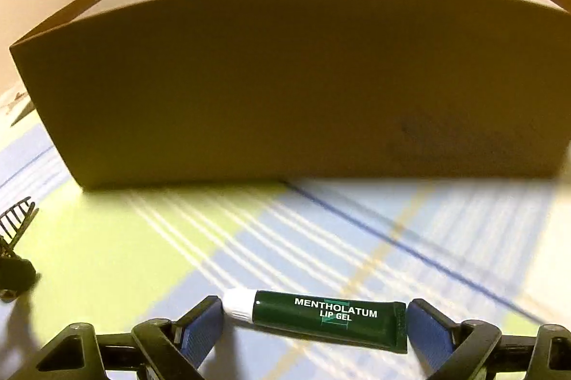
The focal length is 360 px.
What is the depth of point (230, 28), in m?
0.141
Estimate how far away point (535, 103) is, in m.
0.165
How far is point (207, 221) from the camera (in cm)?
20.1
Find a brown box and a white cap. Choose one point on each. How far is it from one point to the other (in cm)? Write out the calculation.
Brown box: at (291, 55), depth ≈ 15.2 cm
White cap: at (237, 300), depth ≈ 14.2 cm
Gap across the image ≈ 11.0 cm
Depth gap = 15.2 - 14.2 = 1.0 cm
Total distance = √(gap across the image² + depth gap²) = √(11.0² + 1.0²) = 11.0 cm
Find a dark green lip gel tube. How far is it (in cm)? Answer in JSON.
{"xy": [377, 324], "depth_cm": 13.7}
